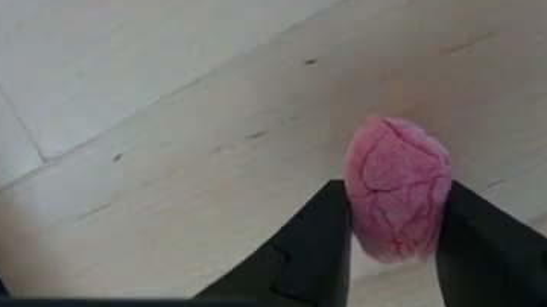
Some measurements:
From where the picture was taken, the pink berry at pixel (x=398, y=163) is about 95 mm away.
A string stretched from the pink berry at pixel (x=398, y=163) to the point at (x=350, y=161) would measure 10 mm.
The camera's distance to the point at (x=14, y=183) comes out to 150 mm.
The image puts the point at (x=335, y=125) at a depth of 114 mm.
